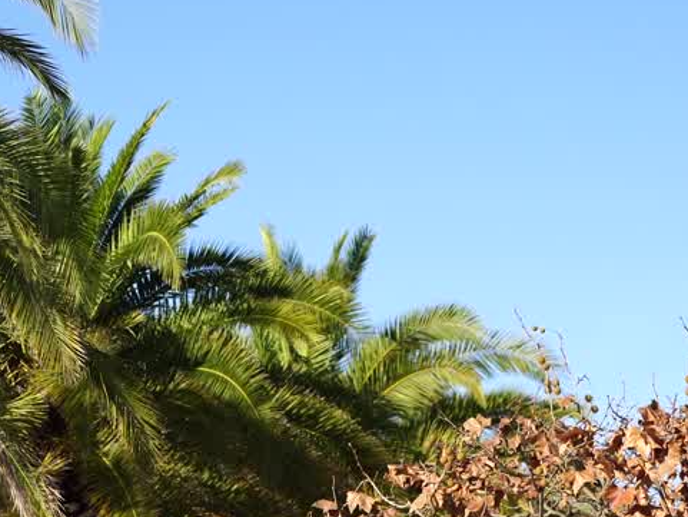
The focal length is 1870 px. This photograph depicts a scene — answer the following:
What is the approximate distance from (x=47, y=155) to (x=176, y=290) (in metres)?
3.97

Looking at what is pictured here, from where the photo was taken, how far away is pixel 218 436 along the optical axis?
1715cm

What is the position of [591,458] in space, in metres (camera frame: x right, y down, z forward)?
(1.41, 1.14, 10.89)

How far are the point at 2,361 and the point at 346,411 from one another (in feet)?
13.7

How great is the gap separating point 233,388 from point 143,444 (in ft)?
7.09

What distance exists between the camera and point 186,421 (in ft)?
56.7

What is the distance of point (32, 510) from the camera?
38.1 feet

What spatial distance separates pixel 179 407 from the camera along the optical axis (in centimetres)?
1731

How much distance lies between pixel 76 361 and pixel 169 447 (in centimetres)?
506

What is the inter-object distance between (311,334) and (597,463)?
25.1 ft

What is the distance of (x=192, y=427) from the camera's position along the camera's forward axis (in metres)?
17.3

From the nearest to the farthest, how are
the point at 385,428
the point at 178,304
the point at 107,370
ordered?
1. the point at 107,370
2. the point at 178,304
3. the point at 385,428

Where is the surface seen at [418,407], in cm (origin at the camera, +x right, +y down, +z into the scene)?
(87, 175, 2220)

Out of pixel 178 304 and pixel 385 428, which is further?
pixel 385 428

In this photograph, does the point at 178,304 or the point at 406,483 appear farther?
the point at 178,304

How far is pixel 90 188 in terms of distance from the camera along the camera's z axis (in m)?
17.3

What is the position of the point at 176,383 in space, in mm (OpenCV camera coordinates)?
(-1561, 1163, 17408)

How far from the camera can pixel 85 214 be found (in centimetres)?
1696

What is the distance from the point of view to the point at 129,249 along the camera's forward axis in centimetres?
1686

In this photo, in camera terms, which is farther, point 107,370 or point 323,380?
point 323,380

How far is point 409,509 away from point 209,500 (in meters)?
6.49

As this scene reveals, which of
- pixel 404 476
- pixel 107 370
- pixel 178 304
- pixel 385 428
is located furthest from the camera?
pixel 385 428

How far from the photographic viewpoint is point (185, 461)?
17569mm
